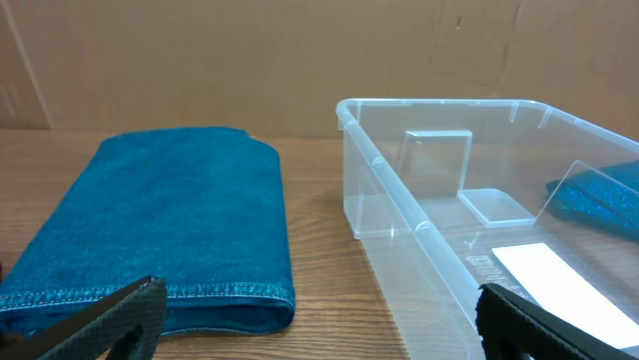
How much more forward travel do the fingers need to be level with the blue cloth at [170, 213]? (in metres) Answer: 0.187 m.
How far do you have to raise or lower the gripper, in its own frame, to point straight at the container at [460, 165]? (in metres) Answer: Down 0.101 m.
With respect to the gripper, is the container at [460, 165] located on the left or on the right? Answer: Right.
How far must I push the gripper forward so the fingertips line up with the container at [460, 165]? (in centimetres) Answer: 33.2 cm.
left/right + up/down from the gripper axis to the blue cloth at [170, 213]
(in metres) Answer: Left 0.141 m, down 0.088 m.
